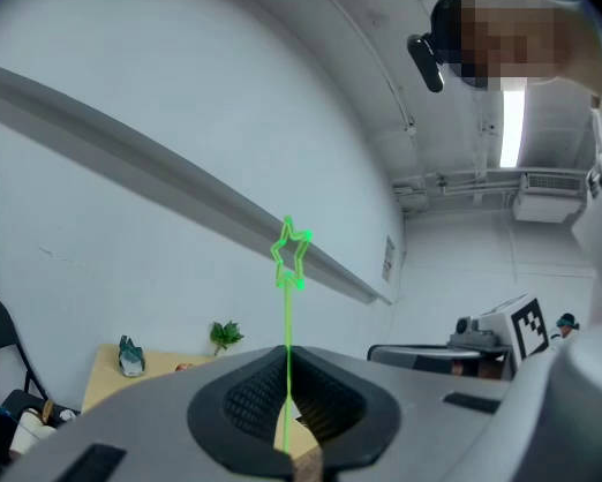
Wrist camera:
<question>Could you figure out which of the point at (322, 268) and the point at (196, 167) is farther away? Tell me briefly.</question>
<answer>The point at (322, 268) sits farther back.</answer>
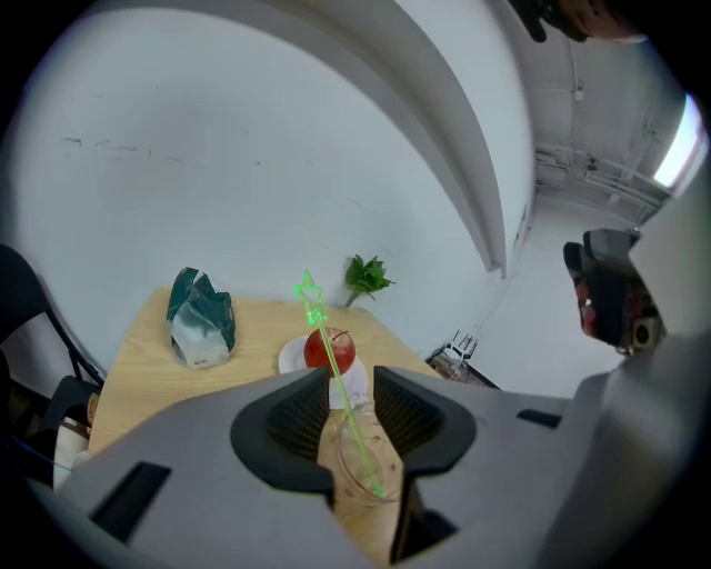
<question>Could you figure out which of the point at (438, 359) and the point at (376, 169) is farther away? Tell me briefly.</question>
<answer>The point at (438, 359) sits farther back.</answer>
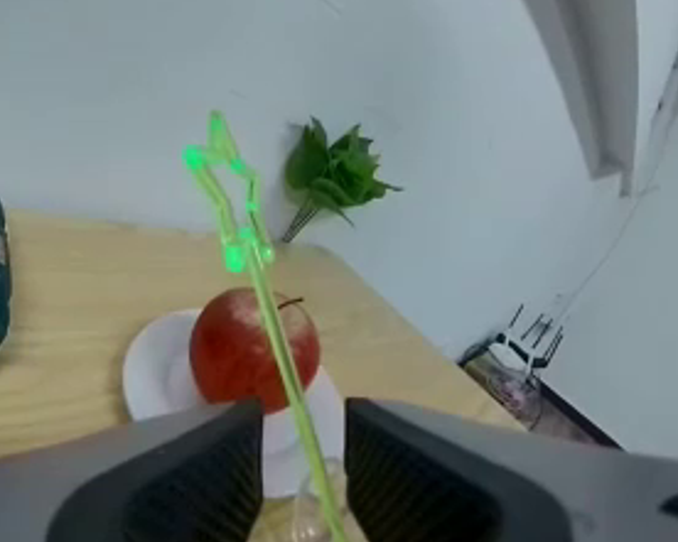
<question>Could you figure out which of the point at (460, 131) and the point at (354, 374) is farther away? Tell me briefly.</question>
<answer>The point at (460, 131) sits farther back.</answer>
